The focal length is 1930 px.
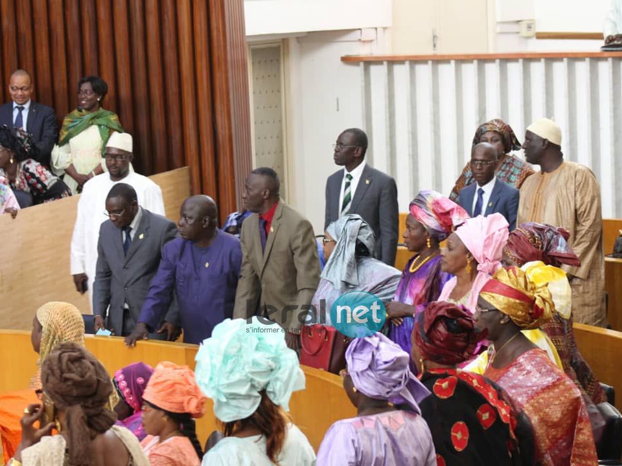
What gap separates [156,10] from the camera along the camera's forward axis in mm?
18068

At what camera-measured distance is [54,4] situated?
18.3 meters

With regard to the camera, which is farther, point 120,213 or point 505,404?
point 120,213

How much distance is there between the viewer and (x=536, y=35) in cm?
2531

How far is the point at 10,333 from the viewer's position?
12.0 m

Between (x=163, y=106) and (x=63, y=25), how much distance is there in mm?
1232

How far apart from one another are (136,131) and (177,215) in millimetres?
1168

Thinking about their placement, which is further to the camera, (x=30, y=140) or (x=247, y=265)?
(x=30, y=140)

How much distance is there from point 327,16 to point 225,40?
215 inches

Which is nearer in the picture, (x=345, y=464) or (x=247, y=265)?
(x=345, y=464)

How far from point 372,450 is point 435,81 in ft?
53.5

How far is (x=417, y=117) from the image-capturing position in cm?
2277

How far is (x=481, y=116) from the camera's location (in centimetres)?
2161

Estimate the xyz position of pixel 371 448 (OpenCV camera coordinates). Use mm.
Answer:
(195, 695, 6205)

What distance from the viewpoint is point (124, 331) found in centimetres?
1226

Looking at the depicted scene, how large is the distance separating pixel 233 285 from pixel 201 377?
5.26 m

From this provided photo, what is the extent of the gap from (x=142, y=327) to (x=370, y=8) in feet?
41.7

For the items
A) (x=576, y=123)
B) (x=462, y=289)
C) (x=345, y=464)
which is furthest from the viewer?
(x=576, y=123)

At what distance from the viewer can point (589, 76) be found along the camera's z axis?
19581 mm

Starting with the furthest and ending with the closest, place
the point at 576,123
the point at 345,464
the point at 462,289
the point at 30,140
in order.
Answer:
1. the point at 576,123
2. the point at 30,140
3. the point at 462,289
4. the point at 345,464

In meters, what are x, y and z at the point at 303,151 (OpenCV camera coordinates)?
(-0.09, -1.03, 24.36)

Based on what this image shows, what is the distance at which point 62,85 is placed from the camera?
18429mm

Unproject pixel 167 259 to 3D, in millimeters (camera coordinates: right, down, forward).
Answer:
(-868, 163, 11679)
